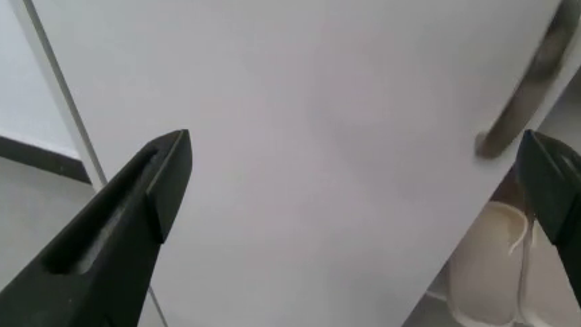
Input: So how far away from us is pixel <96, 300> in this picture in cm? Roughly is fine. Return JSON.
Output: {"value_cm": 8}
Input: Find the depth of pixel <28, 288>. Report lengths in cm. Roughly is fine. Return JSON.
Output: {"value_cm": 7}
Input: is pixel <4, 323> nearer to camera compared to pixel <557, 175>
Return JSON.
Output: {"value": true}
Input: is pixel <58, 268> closer than 5 cm to the camera
Return JSON.
Output: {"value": false}
Input: How far is pixel <105, 261> from where the picture was taken in cm? Roughly is fine. Return JSON.
Output: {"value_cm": 8}
Input: Tell me how far into the scene pixel <71, 265> sits, measured from the camera. Report lengths in cm. Roughly is fine. Return JSON.
Output: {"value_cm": 8}
